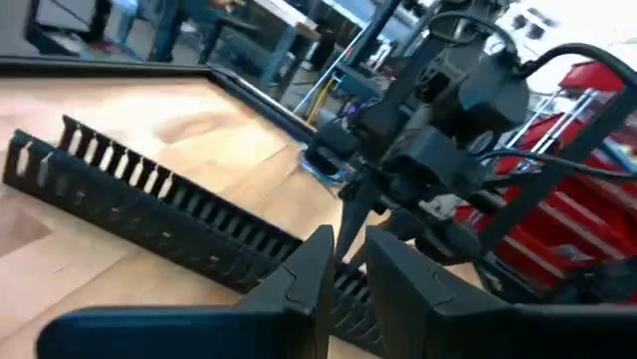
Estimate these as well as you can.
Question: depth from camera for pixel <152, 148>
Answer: Somewhere near 403 millimeters.

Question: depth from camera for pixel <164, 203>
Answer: Somewhere near 256 millimeters.

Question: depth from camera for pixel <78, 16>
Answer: Somewhere near 1931 millimeters.

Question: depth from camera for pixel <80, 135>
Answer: Somewhere near 288 millimeters.

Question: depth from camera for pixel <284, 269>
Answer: Somewhere near 71 millimeters.

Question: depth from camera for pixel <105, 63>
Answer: Somewhere near 467 millimeters.

